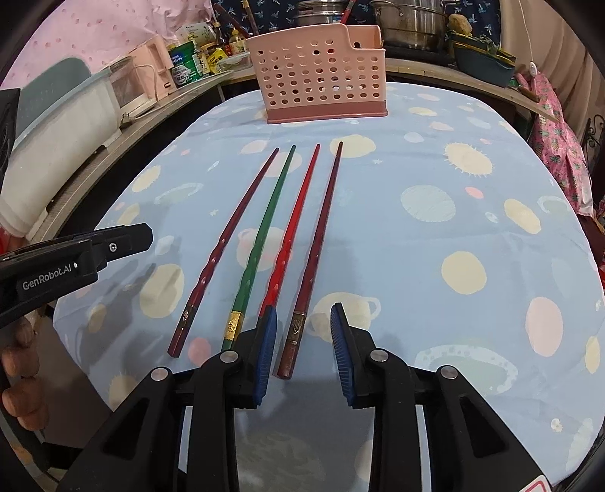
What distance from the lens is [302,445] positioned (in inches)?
3.65

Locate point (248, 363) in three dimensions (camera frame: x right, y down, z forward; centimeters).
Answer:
(-2.0, 3.9, 7.6)

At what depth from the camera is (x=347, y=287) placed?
145 millimetres

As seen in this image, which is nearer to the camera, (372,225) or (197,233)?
(372,225)

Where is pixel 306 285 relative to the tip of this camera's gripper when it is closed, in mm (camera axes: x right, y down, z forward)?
(0, -17, 20)

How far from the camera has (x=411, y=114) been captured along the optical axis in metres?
0.284

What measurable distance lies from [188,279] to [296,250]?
0.090 metres

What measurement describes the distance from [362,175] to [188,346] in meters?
0.204

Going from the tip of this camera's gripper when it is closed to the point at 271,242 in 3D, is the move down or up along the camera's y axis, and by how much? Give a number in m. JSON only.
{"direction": "up", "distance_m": 0.046}

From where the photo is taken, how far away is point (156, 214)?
0.235 metres

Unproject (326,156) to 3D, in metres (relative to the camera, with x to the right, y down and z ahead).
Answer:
(0.024, -0.104, 0.235)

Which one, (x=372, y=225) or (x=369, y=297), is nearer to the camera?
(x=369, y=297)

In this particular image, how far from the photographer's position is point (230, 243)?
18.4cm

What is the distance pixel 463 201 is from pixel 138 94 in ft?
2.947

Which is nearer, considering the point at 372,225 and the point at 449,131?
the point at 372,225

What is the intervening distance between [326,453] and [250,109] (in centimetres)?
50.7

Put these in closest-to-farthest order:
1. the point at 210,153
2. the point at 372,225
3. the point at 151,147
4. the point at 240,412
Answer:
the point at 240,412
the point at 372,225
the point at 210,153
the point at 151,147

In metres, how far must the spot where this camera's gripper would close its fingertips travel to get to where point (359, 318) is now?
0.031

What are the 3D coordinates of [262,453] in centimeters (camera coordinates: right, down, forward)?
(-2.3, 10.8, 9.2)

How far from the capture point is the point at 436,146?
8.76 inches

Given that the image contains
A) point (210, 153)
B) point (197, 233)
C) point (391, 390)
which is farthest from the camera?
point (210, 153)

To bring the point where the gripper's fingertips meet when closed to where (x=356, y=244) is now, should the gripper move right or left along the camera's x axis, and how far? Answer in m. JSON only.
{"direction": "right", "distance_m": 0.036}

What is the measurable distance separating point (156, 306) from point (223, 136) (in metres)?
0.288

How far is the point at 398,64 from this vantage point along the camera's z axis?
463 millimetres

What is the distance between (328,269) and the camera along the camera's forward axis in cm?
15.5

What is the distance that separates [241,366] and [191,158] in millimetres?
330

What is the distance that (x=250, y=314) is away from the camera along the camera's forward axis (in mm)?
144
